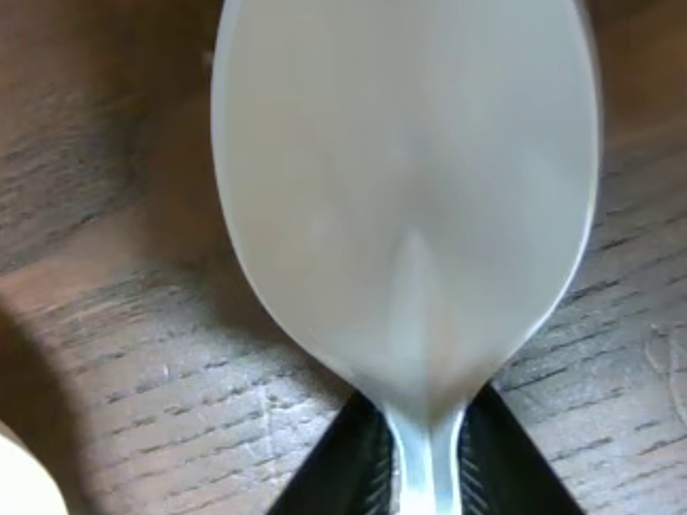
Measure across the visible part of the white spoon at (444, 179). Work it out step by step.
True span ≈ 4.3 cm
Edge pixels: (218, 179), (598, 179)
Span in the image = 598 - 218 = 380 px
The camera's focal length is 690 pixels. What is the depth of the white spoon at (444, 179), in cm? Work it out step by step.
Distance = focal length * true span / span in the image = 690 * 4.3 / 380 = 7.8 cm
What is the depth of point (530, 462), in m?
0.070
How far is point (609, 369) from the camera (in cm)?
9.2
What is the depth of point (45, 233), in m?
0.083
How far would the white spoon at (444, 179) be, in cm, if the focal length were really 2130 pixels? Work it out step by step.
Distance = focal length * true span / span in the image = 2130 * 4.3 / 380 = 24.1 cm
